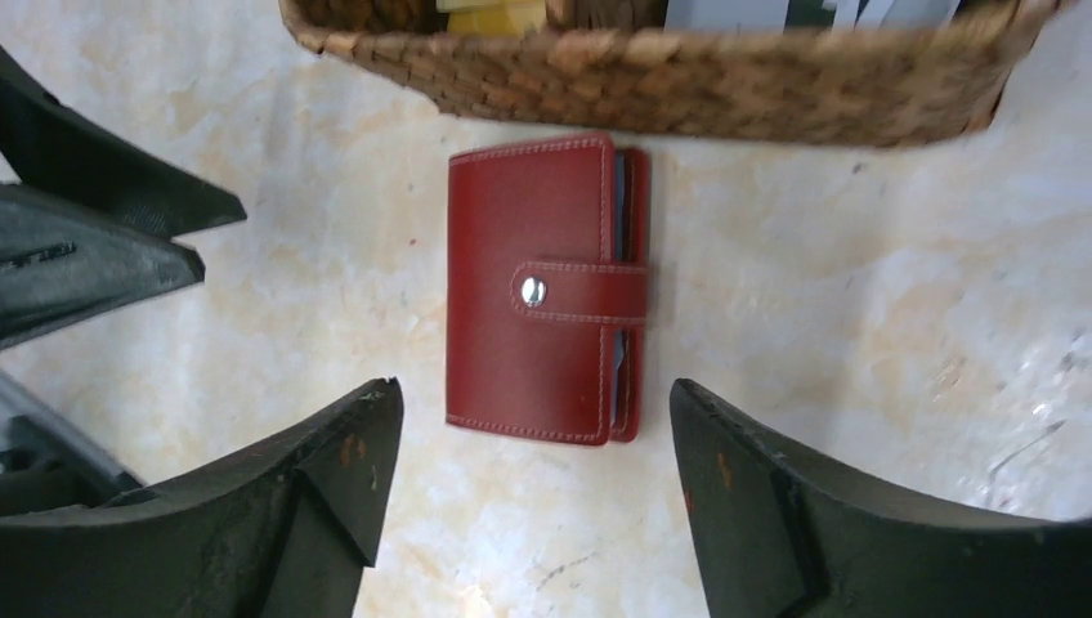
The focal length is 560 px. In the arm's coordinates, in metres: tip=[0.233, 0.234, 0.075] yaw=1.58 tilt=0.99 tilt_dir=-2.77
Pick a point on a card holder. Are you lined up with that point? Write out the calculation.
Card holder: at (547, 238)
Spot straight below the gripper: (590, 378)
Offset right in the image ≈ -0.016 m
Offset up in the image ≈ 0.047 m
Image right, in the arm's axes = (cos(yaw), sin(yaw)) = (cos(1.58), sin(1.58)) = (-0.009, 1.000)
Image up, in the arm's axes = (-sin(yaw), cos(yaw)) = (-1.000, -0.009)
Move = offset right × image right + offset up × image up = -0.016 × (-0.009, 1.000) + 0.047 × (-1.000, -0.009) = (-0.047, -0.016) m
Target = tip + move = (0.233, 0.234) + (-0.047, -0.016) = (0.186, 0.218) m
Distance to move = √((-0.047)² + (-0.016)²) = 0.050 m
Lined up (within 0.02 m)? 0.050 ≥ 0.02, so no
